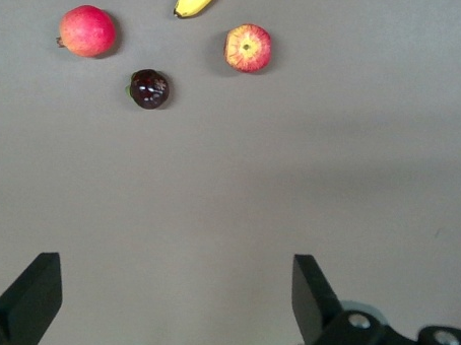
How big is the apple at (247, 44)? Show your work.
Physical size: about 6.7 cm
Opposite edges: (247, 24), (247, 72)
Size in pixels = 72 - 24 = 48 px
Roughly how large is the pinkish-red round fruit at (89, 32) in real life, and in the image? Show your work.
Physical size: about 7.8 cm
Opposite edges: (61, 18), (111, 43)
Size in pixels = sqrt((111 - 61)^2 + (43 - 18)^2) = 56 px
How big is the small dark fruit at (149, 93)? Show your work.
Physical size: about 5.9 cm
Opposite edges: (149, 69), (149, 109)
Size in pixels = 109 - 69 = 40 px
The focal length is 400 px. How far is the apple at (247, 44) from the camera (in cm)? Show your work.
Distance from the camera = focal length * physical size / size in pixels = 400 * 6.7 / 48 = 55.8 cm
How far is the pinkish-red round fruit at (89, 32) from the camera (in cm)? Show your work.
Distance from the camera = focal length * physical size / size in pixels = 400 * 7.8 / 56 = 55.7 cm
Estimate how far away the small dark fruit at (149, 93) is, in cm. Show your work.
Distance from the camera = focal length * physical size / size in pixels = 400 * 5.9 / 40 = 59.0 cm
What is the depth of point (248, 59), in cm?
55.8
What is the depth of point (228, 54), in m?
0.561
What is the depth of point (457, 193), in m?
0.626
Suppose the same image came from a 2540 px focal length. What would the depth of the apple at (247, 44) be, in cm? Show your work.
Distance from the camera = focal length * physical size / size in pixels = 2540 * 6.7 / 48 = 354.5 cm
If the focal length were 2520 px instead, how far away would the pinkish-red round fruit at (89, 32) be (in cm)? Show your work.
Distance from the camera = focal length * physical size / size in pixels = 2520 * 7.8 / 56 = 351.0 cm
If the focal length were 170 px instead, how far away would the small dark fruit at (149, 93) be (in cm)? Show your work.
Distance from the camera = focal length * physical size / size in pixels = 170 * 5.9 / 40 = 25.1 cm
